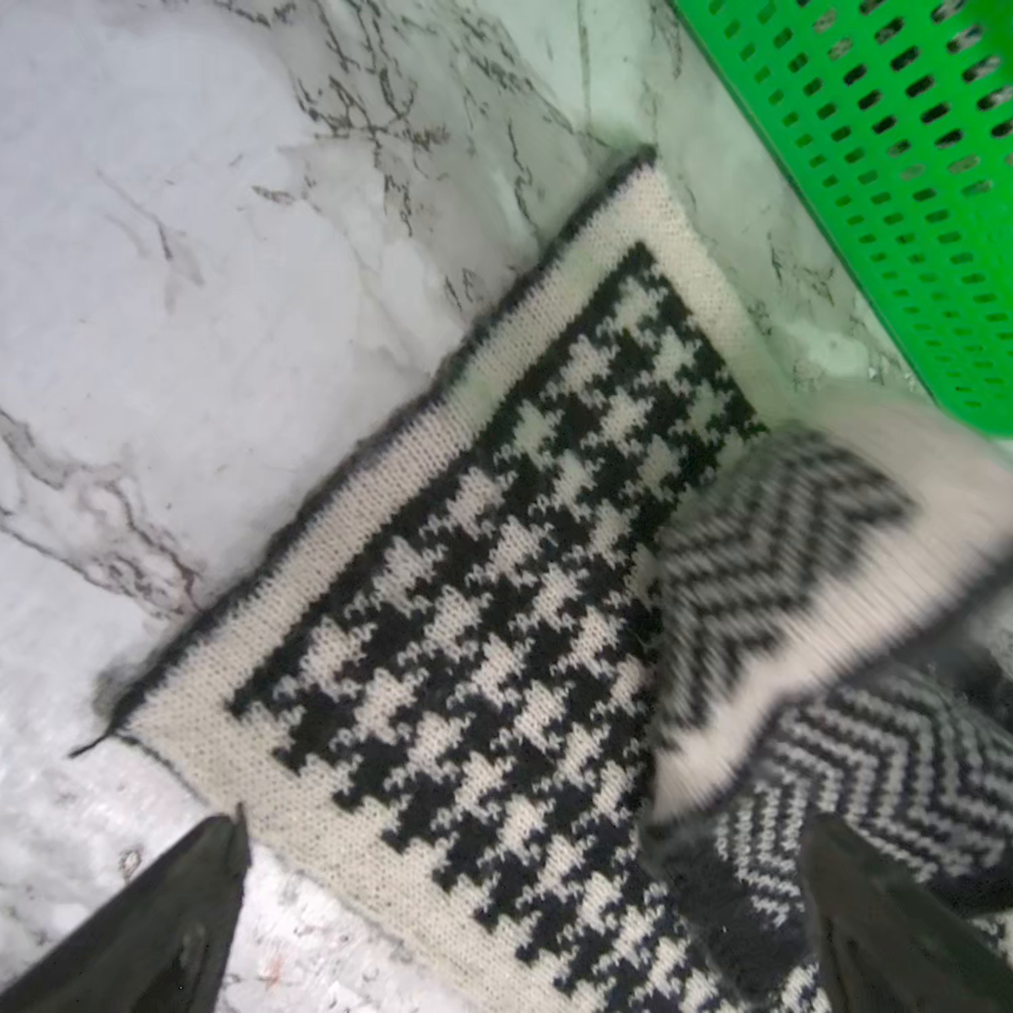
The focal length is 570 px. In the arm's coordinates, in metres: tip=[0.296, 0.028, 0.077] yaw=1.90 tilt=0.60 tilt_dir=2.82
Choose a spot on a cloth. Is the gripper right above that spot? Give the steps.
Cloth: pixel (409, 690)
Spot straight below the gripper: (417, 712)
Gap right in the image ~ -0.002 m
Gap up in the image ~ 0.006 m
Image right, in the arm's axes = (cos(yaw), sin(yaw)) = (cos(1.90), sin(1.90)) = (-0.323, 0.946)
Image up, in the arm's axes = (-sin(yaw), cos(yaw)) = (-0.946, -0.323)
Move = gap right * image right + gap up * image up = -0.002 * (-0.323, 0.946) + 0.006 * (-0.946, -0.323) = (-0.005, -0.004) m
Goal = tip + move = (0.296, 0.028) + (-0.005, -0.004) = (0.291, 0.024) m
Length of the move = sqrt((-0.005)**2 + (-0.004)**2) = 0.006 m
Lined up (within 0.02 m)? 0.006 < 0.02, so yes
